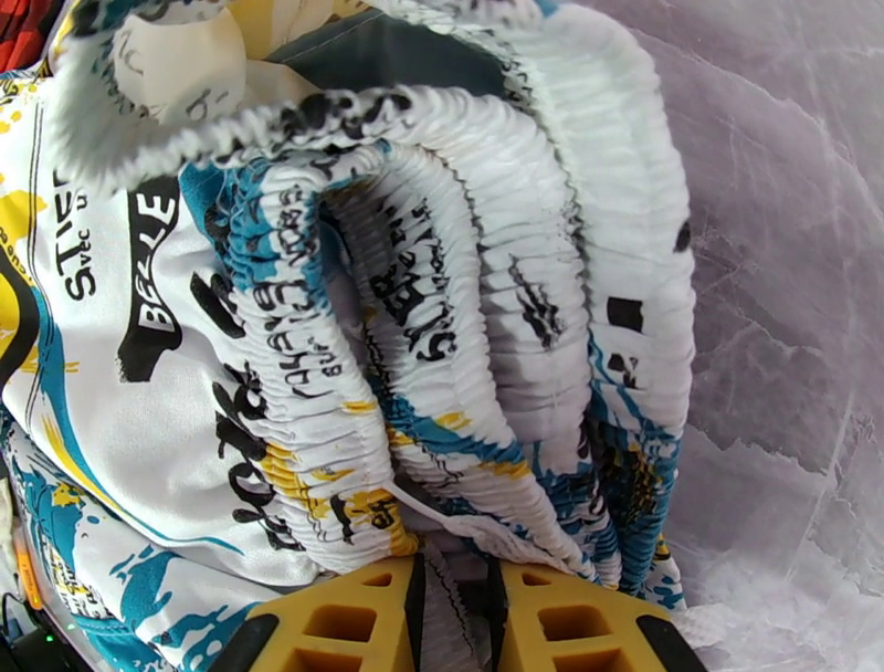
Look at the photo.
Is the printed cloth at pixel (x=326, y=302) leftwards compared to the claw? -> Yes
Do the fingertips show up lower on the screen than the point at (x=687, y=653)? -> No
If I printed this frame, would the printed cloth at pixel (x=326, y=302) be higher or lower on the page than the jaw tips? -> Higher
